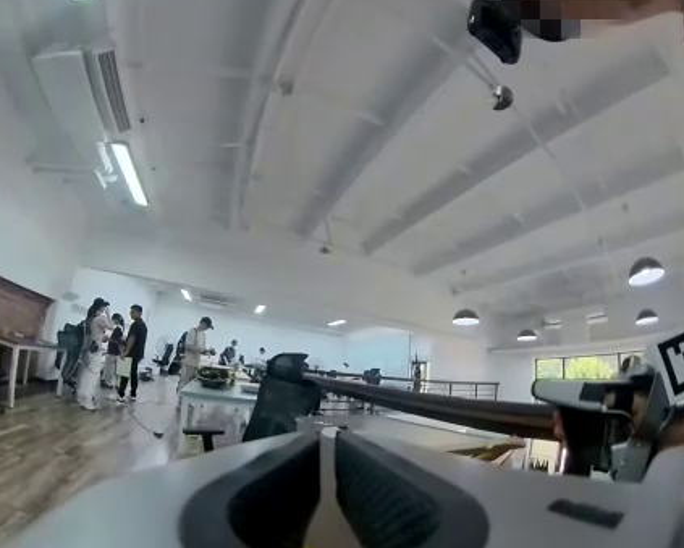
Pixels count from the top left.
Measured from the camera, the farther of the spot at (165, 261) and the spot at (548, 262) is the spot at (548, 262).
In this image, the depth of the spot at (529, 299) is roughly 5.43 m.
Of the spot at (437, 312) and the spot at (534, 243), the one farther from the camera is the spot at (437, 312).
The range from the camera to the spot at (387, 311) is 5.12 m.
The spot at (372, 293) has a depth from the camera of 5.09 m.
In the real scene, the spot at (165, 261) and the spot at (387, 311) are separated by 4.36 m, point to point.
